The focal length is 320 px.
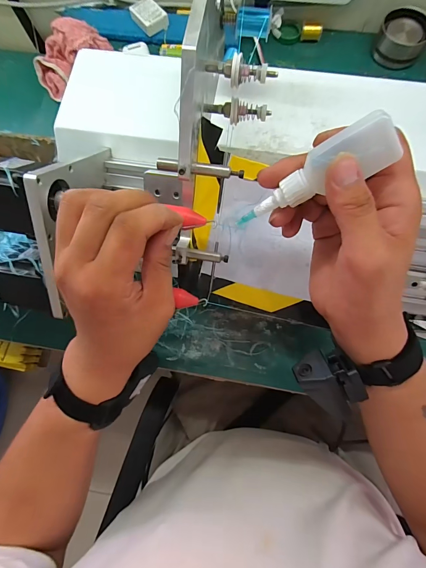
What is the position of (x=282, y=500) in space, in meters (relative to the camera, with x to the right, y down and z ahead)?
(0.064, 0.200, 0.293)

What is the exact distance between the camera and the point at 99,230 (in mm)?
208

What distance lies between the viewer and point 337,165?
196 mm

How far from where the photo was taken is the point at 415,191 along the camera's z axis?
0.208 meters

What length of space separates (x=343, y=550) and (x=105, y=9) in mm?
810

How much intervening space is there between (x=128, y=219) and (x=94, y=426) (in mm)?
197

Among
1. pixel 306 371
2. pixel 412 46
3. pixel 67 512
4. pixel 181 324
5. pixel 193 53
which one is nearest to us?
pixel 193 53

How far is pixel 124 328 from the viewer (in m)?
0.242

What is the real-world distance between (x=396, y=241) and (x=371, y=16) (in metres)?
0.529

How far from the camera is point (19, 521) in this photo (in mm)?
294

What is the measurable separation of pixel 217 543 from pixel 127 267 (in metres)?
0.217

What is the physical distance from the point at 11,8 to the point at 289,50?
0.531 metres

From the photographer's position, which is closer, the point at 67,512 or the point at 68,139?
the point at 67,512

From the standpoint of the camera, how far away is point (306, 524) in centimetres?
26.4

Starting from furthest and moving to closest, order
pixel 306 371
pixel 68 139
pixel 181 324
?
pixel 181 324 > pixel 68 139 > pixel 306 371

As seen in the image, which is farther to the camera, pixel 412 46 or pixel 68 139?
pixel 412 46

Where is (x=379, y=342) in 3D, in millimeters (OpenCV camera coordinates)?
(121, 43, 232)

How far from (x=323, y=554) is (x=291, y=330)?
0.234m

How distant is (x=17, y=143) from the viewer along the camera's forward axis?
0.409m

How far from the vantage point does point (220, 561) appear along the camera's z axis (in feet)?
0.733

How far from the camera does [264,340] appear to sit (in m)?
0.421

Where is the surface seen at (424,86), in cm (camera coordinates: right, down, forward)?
(22.3, -20.8, 33.5)

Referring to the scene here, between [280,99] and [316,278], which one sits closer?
[316,278]
